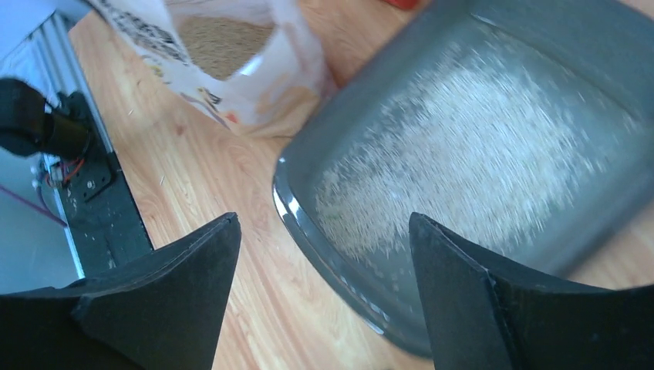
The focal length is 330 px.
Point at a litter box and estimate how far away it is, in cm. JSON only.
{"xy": [559, 53], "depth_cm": 32.5}
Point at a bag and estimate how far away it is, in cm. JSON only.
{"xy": [264, 100], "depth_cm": 31.8}
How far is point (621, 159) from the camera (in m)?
0.31
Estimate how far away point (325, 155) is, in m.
0.39
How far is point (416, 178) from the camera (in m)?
0.37
